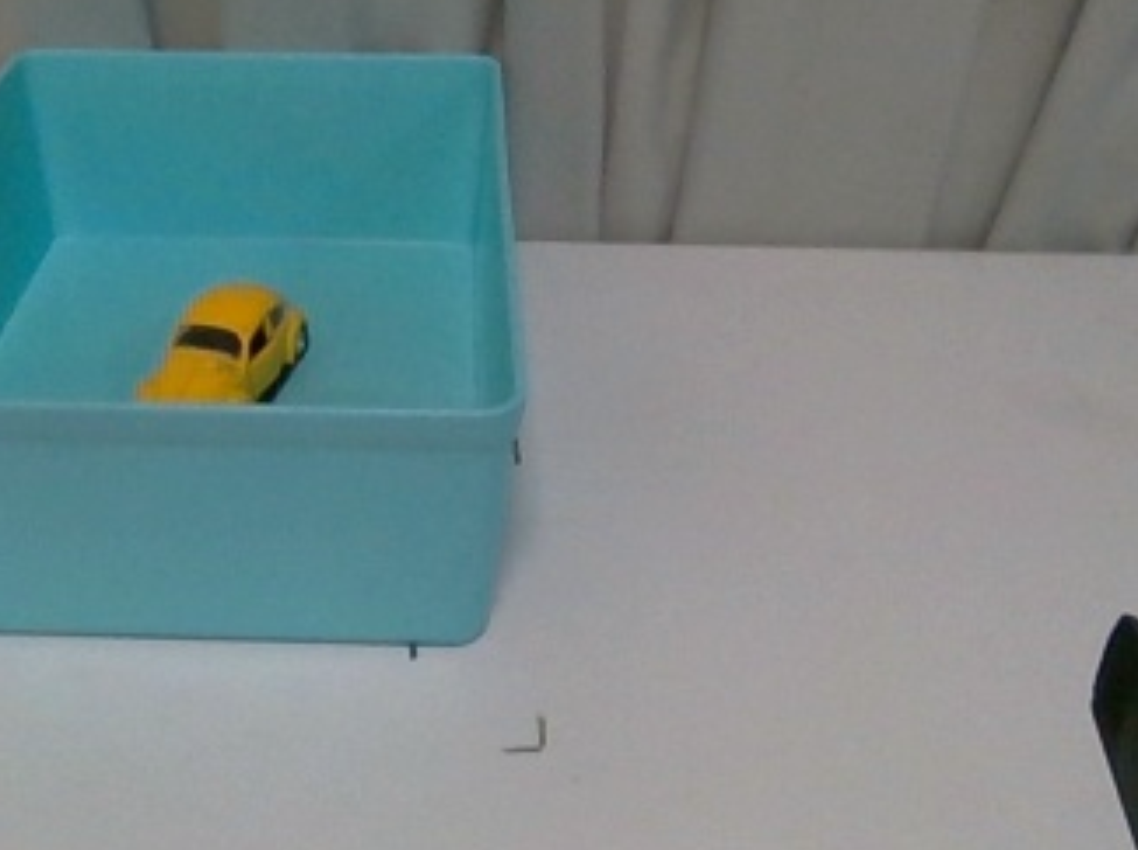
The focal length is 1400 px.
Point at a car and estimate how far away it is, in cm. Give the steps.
Position in the image: (236, 344)
Edge pixels: (173, 342), (306, 342)
Span in the image = 306 - 173 = 133 px
Actual span ≈ 5.8 cm
Depth = focal length × actual span / span in the image = 1400 × 5.8 / 133 = 61.1 cm
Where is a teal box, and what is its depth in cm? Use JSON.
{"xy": [75, 152], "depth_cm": 66.0}
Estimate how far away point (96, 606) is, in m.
0.463
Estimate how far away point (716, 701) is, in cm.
44.8
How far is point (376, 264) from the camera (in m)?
0.670
